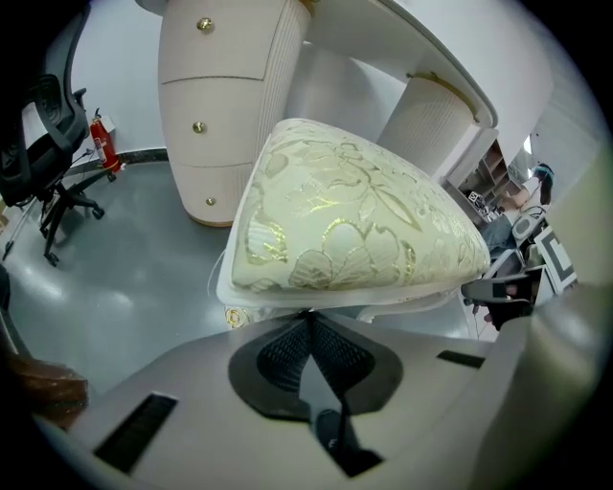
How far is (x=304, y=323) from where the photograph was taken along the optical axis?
0.09 metres

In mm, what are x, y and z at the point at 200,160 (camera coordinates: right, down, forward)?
(-264, -206, 281)

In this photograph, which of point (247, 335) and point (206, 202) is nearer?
point (247, 335)

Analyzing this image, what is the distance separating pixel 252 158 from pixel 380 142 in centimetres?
48.3

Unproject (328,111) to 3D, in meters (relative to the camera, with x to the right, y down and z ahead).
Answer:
(0.101, -0.642, 0.554)

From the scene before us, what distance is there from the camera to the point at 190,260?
1.311ft

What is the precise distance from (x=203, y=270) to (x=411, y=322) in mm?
814

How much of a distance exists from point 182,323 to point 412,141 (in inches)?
35.85

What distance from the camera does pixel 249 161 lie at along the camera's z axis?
355mm

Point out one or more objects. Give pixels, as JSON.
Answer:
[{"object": "fire extinguisher", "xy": [102, 144]}, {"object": "cushion", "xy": [355, 219]}]

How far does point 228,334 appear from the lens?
7.3cm

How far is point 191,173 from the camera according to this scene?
0.31 meters

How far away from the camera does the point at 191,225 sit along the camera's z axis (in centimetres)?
46.8

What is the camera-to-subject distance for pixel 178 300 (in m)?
0.32

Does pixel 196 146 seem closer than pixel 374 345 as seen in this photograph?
No

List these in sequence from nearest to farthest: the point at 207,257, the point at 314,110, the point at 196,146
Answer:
1. the point at 196,146
2. the point at 207,257
3. the point at 314,110

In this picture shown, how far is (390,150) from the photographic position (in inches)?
17.30

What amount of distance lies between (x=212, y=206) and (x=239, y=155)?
18.7 cm
